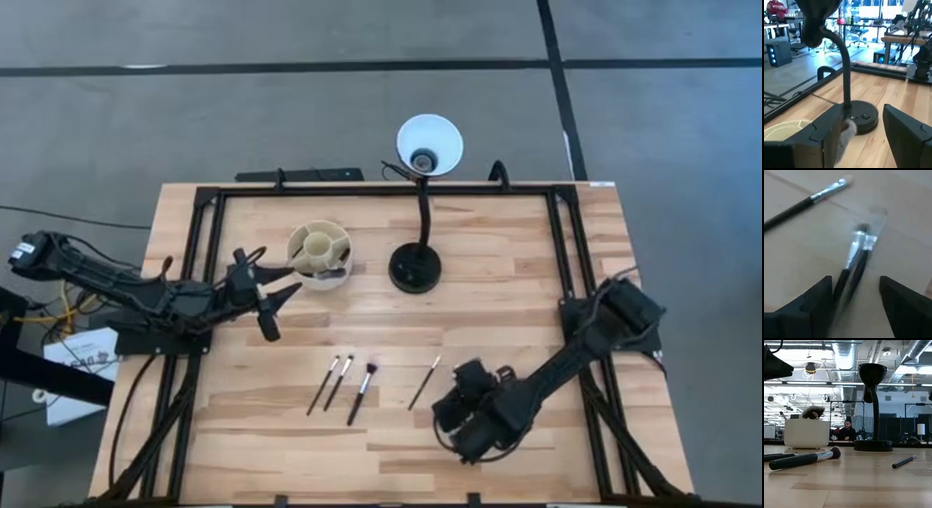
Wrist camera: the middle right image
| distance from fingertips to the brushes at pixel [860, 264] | 0.01 metres |
